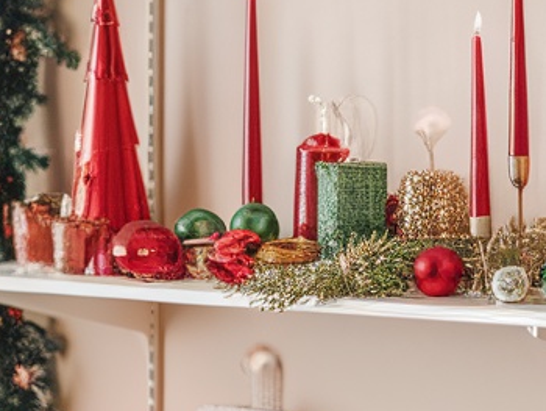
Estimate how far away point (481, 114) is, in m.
2.137
